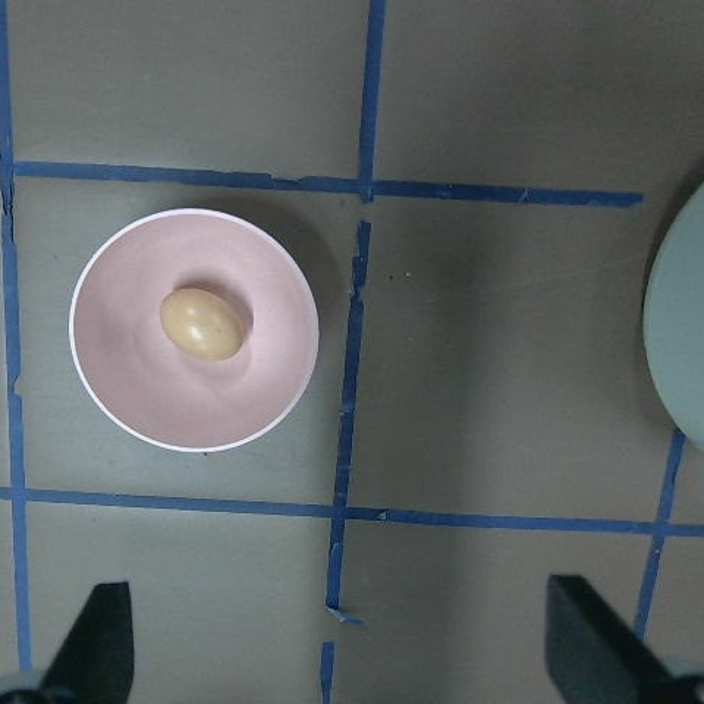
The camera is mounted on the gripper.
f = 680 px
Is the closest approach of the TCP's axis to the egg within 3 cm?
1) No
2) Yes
1
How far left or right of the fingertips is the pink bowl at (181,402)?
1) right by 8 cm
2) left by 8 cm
2
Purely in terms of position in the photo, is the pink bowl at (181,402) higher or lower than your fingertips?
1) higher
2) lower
1
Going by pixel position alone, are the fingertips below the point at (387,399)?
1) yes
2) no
1
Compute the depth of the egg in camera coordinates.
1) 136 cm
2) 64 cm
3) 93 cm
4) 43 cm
4
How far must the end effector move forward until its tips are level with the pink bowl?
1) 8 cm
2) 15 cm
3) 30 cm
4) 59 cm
3
